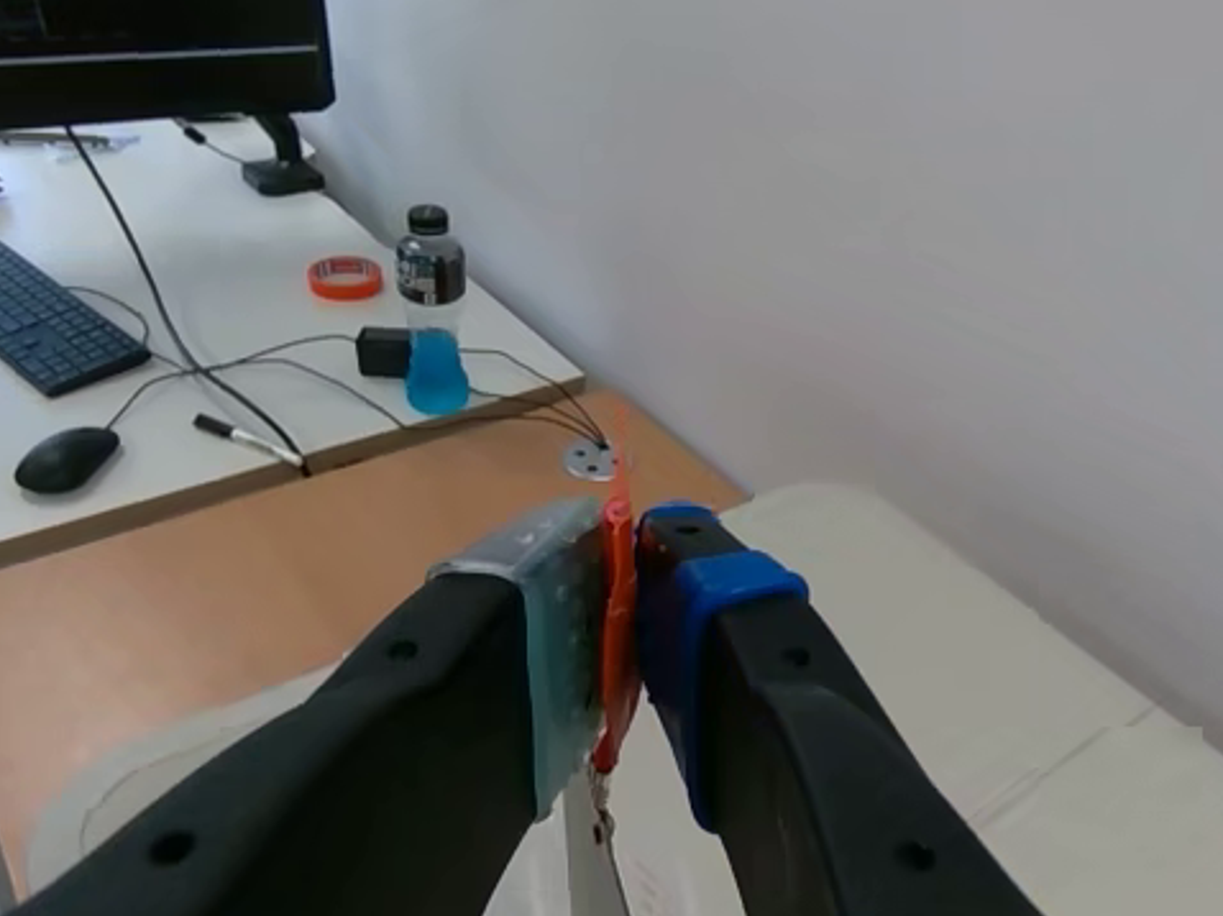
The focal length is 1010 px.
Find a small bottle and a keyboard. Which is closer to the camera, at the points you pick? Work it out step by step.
Small bottle: pixel (431, 254), depth ≈ 100.7 cm
Keyboard: pixel (55, 341), depth ≈ 110.9 cm
Compare the depths: 100.7 < 110.9
Closer to the camera: small bottle
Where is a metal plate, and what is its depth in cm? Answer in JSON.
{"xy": [589, 464], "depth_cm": 109.8}
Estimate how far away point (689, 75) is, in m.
0.934
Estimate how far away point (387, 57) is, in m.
1.384
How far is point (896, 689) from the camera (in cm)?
58.7
